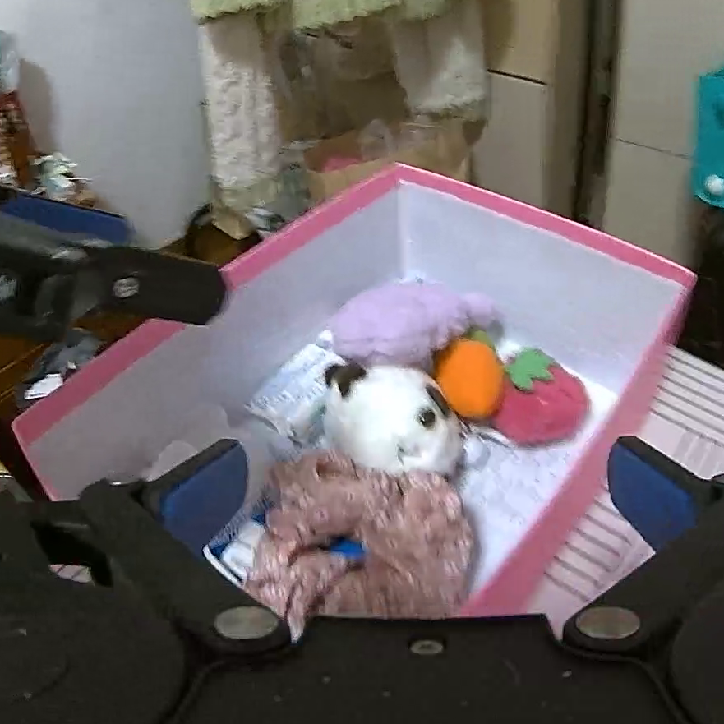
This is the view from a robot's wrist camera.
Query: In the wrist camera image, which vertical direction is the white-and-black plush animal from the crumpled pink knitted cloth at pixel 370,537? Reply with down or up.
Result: Up
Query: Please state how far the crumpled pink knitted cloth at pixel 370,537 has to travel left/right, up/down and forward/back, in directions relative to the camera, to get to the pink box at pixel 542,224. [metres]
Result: Right: 0.091 meters; up: 0.145 meters; forward: 0.097 meters
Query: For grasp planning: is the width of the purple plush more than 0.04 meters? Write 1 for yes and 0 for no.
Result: 1
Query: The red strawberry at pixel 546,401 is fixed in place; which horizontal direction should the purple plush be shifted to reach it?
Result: Right
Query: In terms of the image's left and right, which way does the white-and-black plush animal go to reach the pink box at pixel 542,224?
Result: Right
